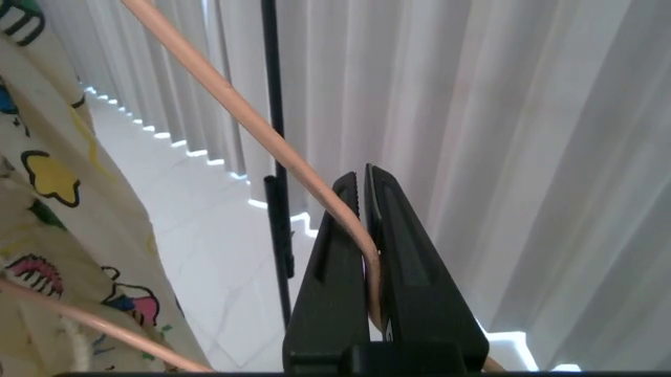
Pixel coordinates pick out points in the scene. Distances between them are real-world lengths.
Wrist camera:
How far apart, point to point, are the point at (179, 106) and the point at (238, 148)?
0.51 m
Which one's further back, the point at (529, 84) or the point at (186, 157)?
The point at (186, 157)
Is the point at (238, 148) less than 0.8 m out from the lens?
No
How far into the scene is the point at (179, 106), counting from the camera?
2.02 m
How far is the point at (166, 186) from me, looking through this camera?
1.90 m
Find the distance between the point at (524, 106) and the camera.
0.85 m
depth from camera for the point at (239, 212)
1.72 m
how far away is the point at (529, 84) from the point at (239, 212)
1.36 m
